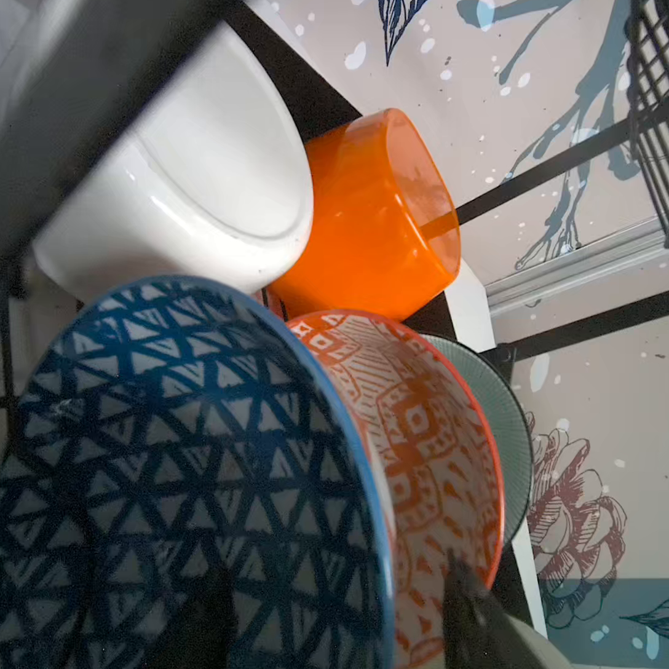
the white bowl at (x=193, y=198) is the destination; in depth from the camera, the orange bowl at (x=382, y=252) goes closer
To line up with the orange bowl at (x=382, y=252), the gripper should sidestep right.
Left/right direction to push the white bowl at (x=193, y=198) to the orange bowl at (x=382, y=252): right.
